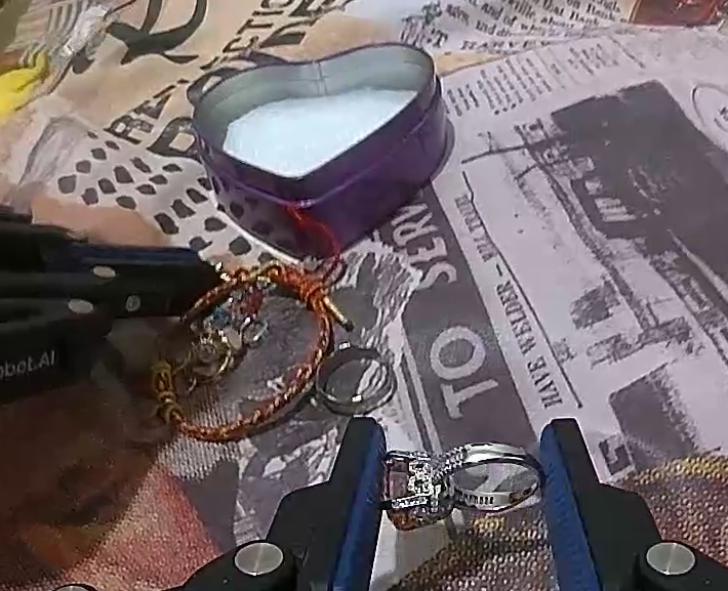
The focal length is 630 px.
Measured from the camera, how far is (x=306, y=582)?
0.079 meters

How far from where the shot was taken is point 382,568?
0.442 feet

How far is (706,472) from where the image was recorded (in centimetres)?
13.1

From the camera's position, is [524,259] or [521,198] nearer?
[524,259]

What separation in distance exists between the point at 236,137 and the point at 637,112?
16.5 centimetres

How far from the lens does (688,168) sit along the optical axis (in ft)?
0.690

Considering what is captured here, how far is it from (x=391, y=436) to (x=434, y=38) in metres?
0.225

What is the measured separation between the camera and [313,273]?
213mm

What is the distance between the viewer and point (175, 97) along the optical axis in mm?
291

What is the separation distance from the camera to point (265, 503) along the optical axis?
15.3 cm

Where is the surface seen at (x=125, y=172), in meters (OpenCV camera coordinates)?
(-0.105, -0.052, 0.260)

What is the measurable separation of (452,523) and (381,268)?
89 millimetres

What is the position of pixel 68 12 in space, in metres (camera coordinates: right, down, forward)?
(-0.524, -0.474, 0.929)

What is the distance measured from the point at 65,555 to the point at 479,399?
0.120 m

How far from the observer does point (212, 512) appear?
0.498 ft

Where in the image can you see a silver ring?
(490, 478)

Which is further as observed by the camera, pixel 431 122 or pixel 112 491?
pixel 431 122

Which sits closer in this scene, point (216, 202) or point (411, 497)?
point (411, 497)
